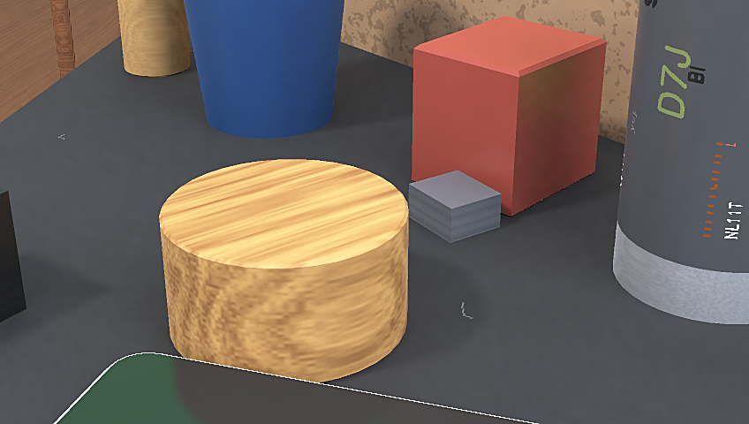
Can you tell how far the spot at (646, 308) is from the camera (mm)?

295 mm.

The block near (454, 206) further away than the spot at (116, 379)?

Yep.

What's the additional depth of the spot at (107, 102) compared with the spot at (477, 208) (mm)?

108 mm.

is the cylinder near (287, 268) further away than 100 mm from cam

Yep.

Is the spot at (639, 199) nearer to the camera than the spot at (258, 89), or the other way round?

The spot at (639, 199).

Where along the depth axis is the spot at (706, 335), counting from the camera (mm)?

283 mm.

